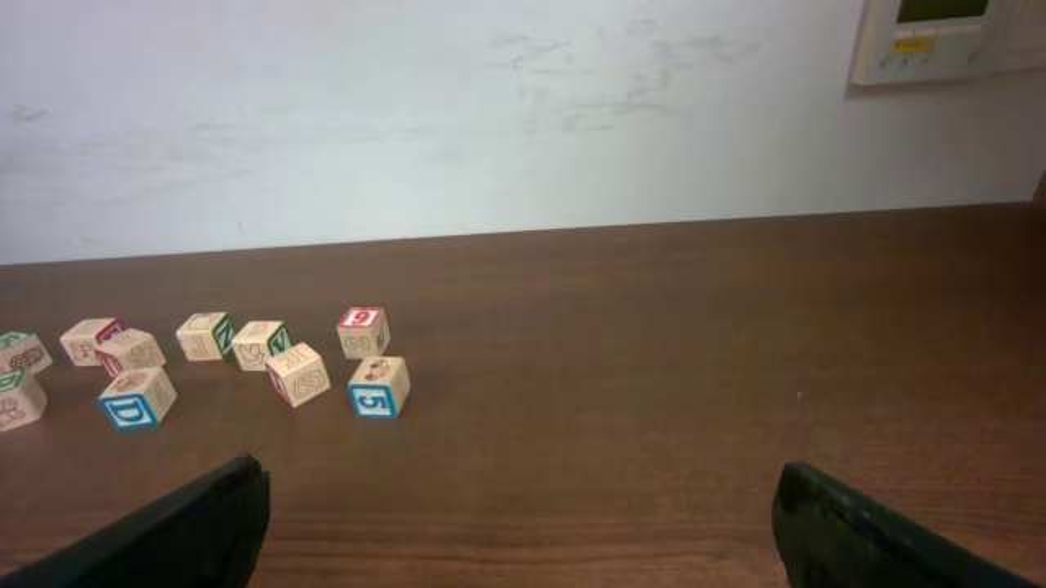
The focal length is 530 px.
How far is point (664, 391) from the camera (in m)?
0.37
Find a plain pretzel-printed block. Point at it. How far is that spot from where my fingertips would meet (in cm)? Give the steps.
Where the fingertips would meet: pixel (517, 487), depth ≈ 9.5 cm
Plain pretzel-printed block: pixel (296, 368), depth ≈ 37.4 cm
Forward = object depth − fingertip depth = 37.4 − 9.5 = 27.9 cm
Right of the fingertips ≈ -15.6 cm
Down from the fingertips ≈ 1.9 cm
Distance = √(forward² + right² + down²) = √(27.9² + (-15.6)² + 1.9²) = 32.0 cm
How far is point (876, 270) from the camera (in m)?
0.49
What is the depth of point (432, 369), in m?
0.41
